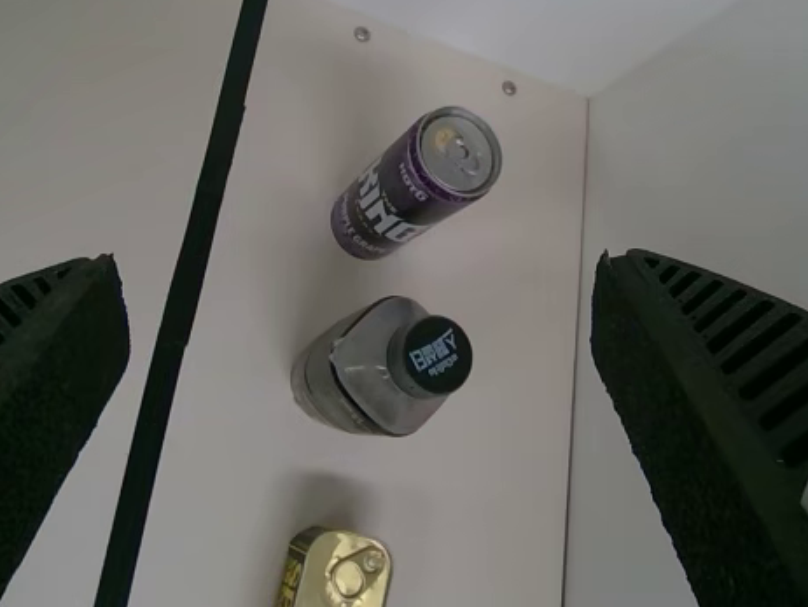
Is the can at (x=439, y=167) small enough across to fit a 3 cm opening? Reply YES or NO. NO.
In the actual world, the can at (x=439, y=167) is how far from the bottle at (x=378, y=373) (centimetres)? 11.7 cm.
